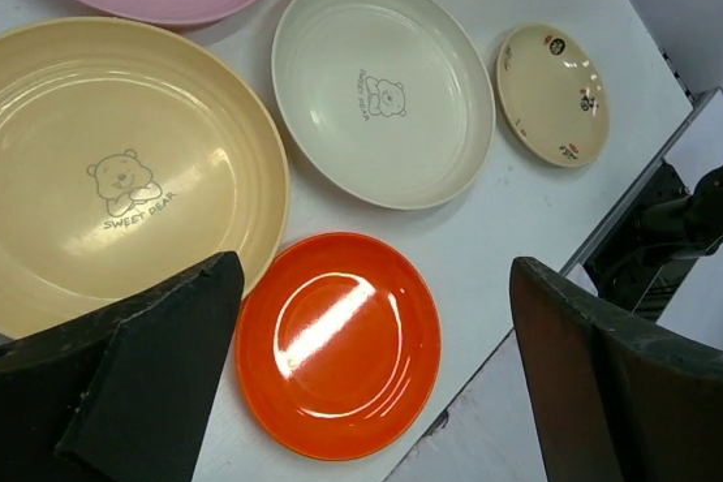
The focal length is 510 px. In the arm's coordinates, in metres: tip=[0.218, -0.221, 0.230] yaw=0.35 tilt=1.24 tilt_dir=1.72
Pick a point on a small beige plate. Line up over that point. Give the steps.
Small beige plate: at (550, 86)
Spot straight below the gripper: (220, 319)
Offset right in the image: about 0.303 m
Offset up in the image: about 0.248 m
Image right, in the arm's axes = (cos(yaw), sin(yaw)) = (cos(0.35), sin(0.35)) = (0.939, 0.343)
Image up, in the arm's axes = (-sin(yaw), cos(yaw)) = (-0.343, 0.939)
Move = offset right * image right + offset up * image up = 0.303 * (0.939, 0.343) + 0.248 * (-0.343, 0.939) = (0.199, 0.337) m
Goal = tip + move = (0.218, -0.221) + (0.199, 0.337) = (0.417, 0.116) m
Distance to move = sqrt(0.199^2 + 0.337^2) = 0.391 m
Already lined up (within 0.02 m)? 0.391 >= 0.02, so no
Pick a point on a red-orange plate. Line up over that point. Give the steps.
Red-orange plate: at (339, 341)
Spot straight below the gripper: (220, 319)
Offset right in the image: about 0.083 m
Offset up in the image: about -0.012 m
Image right, in the arm's axes = (cos(yaw), sin(yaw)) = (cos(0.35), sin(0.35)) = (0.939, 0.343)
Image up, in the arm's axes = (-sin(yaw), cos(yaw)) = (-0.343, 0.939)
Move = offset right * image right + offset up * image up = 0.083 * (0.939, 0.343) + (-0.012) * (-0.343, 0.939) = (0.082, 0.017) m
Goal = tip + move = (0.218, -0.221) + (0.082, 0.017) = (0.300, -0.204) m
Distance to move = sqrt(0.082^2 + 0.017^2) = 0.084 m
Already lined up (within 0.02 m)? 0.084 >= 0.02, so no
